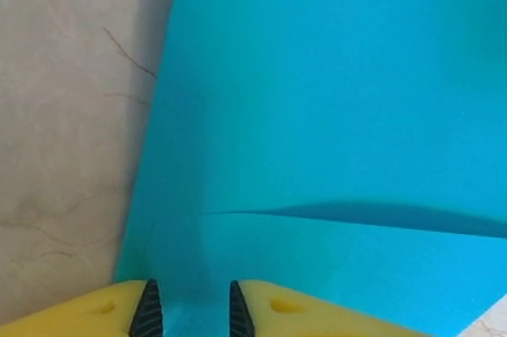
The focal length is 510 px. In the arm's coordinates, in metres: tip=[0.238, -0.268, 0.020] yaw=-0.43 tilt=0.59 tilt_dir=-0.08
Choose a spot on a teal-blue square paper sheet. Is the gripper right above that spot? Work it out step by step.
Teal-blue square paper sheet: pixel (349, 61)
Going straight down, the gripper lands at: (179, 294)
Offset right in the image ≈ 0.038 m
Offset up in the image ≈ 0.042 m
Image right, in the arm's axes = (cos(yaw), sin(yaw)) = (cos(-0.43), sin(-0.43)) = (0.909, -0.417)
Image up, in the arm's axes = (-sin(yaw), cos(yaw)) = (0.417, 0.909)
Move = offset right · image right + offset up · image up = 0.038 · (0.909, -0.417) + 0.042 · (0.417, 0.909) = (0.052, 0.022) m
New position = tip + move = (0.238, -0.268) + (0.052, 0.022) = (0.290, -0.246) m
Distance to move = √(0.052² + 0.022²) = 0.056 m
Lined up (within 0.02 m)? 0.056 ≥ 0.02, so no
